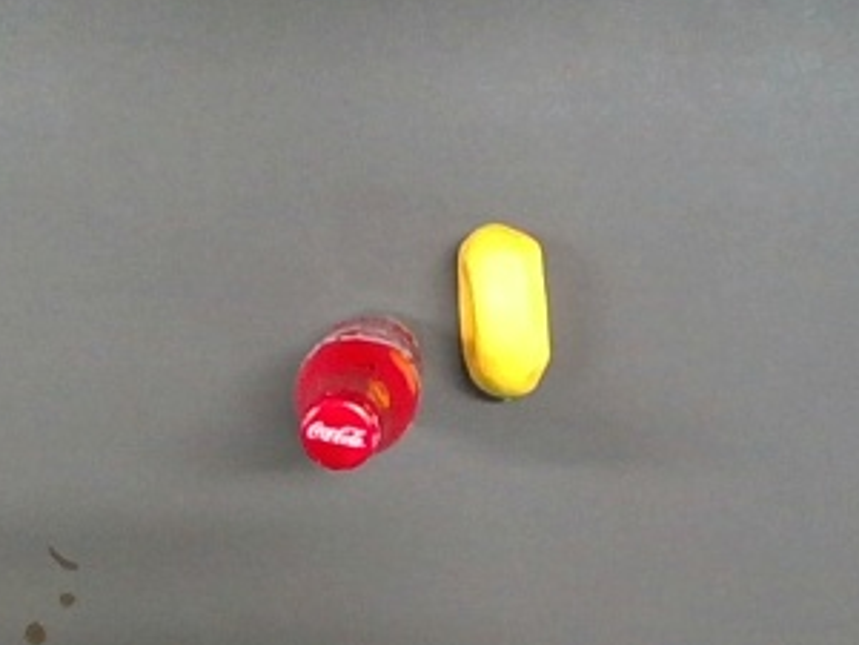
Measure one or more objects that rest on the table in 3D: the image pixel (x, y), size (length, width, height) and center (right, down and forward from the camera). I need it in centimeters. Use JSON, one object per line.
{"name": "red bottle", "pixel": [359, 388], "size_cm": [4.4, 4.3, 18.6], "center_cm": [-2.8, 2.0, 47.6]}

